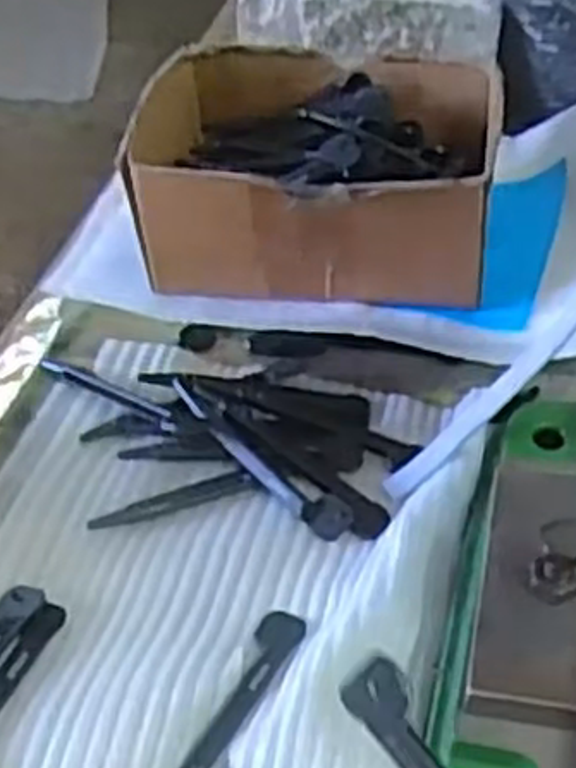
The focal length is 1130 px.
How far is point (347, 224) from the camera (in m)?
0.514
